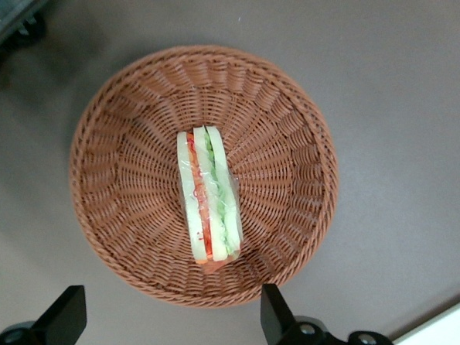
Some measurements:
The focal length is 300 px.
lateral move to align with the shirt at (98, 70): can't see any shirt
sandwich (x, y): (210, 198)
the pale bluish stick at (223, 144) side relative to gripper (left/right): can't see any pale bluish stick
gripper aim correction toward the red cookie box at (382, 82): not in the image
